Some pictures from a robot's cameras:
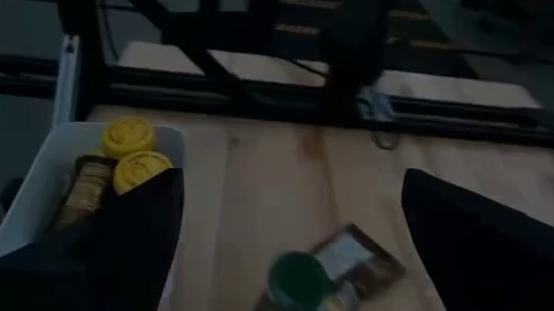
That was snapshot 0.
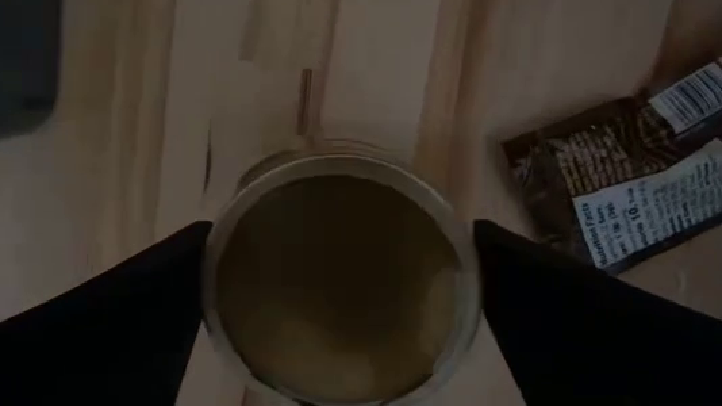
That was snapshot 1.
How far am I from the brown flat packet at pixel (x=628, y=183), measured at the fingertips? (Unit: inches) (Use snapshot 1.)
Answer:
5.4
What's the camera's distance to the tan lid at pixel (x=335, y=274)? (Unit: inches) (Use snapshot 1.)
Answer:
3.6
